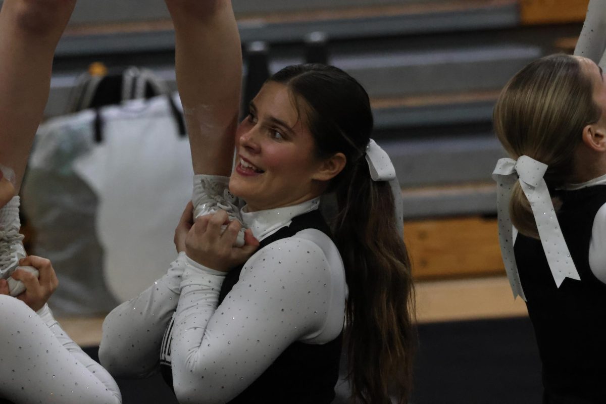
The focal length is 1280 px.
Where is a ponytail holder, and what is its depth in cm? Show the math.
Position in the image: (540, 215)
Edge pixels: (514, 160), (557, 286)
Size in the image = sqrt((557 - 514)^2 + (286 - 160)^2) = 133 px
Real size ≈ 20.0 cm
Distance from the camera = focal length * real size / size in the image = 1280 * 20.0 / 133 = 192.5 cm
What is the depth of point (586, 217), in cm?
191.3
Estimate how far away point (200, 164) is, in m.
2.058
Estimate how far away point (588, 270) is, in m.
1.908
